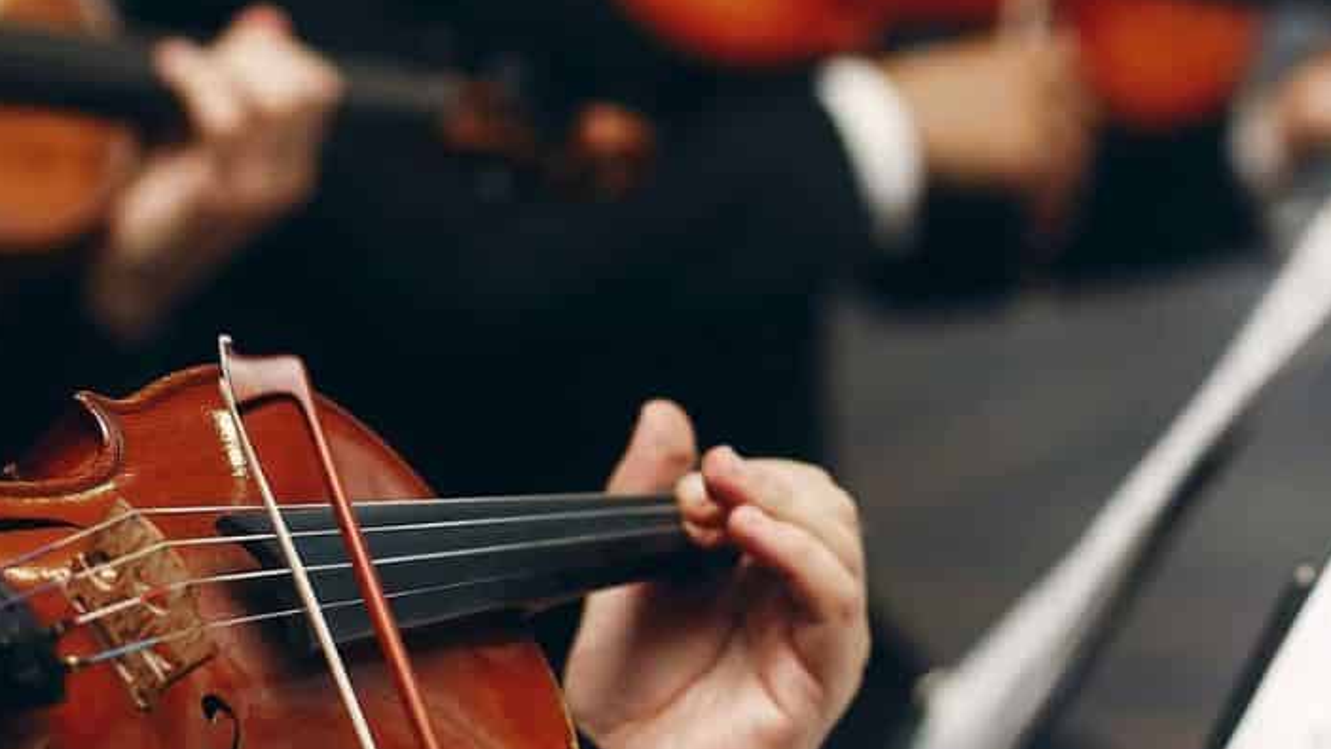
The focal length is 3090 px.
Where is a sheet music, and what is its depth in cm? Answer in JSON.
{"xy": [1117, 539], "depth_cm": 86.3}
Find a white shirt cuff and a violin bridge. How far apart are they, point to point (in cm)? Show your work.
White shirt cuff: pixel (876, 145), depth ≈ 138.2 cm
Violin bridge: pixel (139, 605), depth ≈ 67.6 cm
Difference in the image plane ≈ 26.1 cm
Depth difference = 138.2 - 67.6 = 70.6 cm
Total distance = √(difference in the image plane² + depth difference²) = √(26.1² + 70.6²) = 75.3 cm
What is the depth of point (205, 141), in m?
1.21
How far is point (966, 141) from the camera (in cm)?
143.9
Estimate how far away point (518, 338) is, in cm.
130.6
